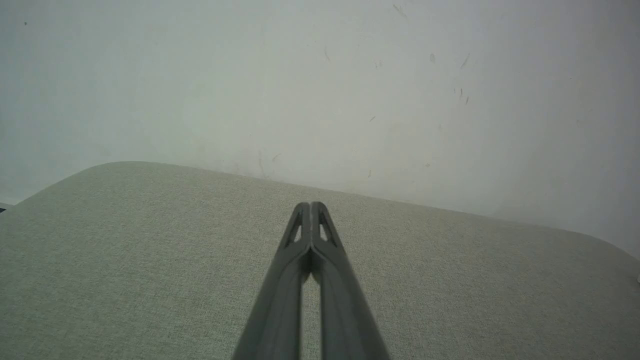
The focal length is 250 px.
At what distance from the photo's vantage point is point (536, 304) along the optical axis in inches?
9.25

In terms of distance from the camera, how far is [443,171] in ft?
1.81

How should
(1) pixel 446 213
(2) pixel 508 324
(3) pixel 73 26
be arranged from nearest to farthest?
(2) pixel 508 324 → (1) pixel 446 213 → (3) pixel 73 26

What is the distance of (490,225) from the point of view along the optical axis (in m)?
0.35

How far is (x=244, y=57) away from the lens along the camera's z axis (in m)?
0.47

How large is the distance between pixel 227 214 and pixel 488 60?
0.52 m

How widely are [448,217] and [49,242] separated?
0.49 meters

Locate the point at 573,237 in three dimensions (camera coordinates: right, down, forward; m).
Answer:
(0.385, 0.097, 0.351)

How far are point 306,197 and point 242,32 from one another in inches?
12.94

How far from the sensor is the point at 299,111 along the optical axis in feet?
1.68

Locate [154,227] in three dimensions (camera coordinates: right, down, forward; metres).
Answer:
(-0.193, 0.065, 0.285)

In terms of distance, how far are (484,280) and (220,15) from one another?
56.2 cm

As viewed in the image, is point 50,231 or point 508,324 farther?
point 50,231

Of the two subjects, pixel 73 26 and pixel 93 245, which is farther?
pixel 73 26

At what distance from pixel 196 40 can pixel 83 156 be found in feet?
1.44

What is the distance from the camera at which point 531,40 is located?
1.389ft

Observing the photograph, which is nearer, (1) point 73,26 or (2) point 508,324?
(2) point 508,324

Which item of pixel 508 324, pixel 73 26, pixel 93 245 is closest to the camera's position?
pixel 508 324

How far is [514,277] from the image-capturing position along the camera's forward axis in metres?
0.27

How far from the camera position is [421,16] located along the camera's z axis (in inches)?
16.49

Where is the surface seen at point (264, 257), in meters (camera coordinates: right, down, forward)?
(-0.057, 0.089, 0.258)

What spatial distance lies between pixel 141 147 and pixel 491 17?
77.1cm

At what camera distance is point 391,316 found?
0.693ft
